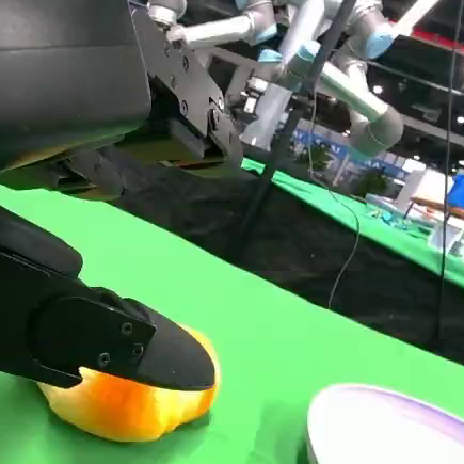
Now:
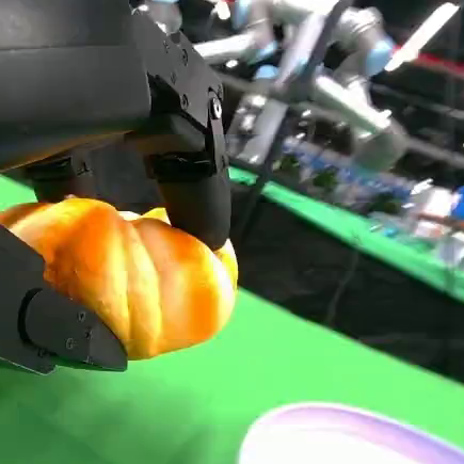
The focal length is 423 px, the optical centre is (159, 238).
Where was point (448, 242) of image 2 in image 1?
[442, 229]
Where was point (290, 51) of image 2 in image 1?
[291, 34]
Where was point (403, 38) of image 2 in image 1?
[399, 14]
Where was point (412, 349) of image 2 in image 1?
[406, 327]
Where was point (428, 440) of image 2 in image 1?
[439, 412]
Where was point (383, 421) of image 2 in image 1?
[404, 398]
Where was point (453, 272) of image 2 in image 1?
[446, 256]
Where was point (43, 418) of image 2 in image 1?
hidden
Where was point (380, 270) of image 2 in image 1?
[379, 254]
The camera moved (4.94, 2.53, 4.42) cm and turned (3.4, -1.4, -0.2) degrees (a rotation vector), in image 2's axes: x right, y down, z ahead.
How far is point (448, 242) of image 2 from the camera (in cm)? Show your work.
Match in image 1: (442, 229)
Lens distortion: too large to triangulate
Depth by eye ~ 81.9 cm
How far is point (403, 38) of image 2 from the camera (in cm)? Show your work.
Match in image 1: (399, 14)
Lens distortion: too large to triangulate
Depth by eye ~ 497.9 cm
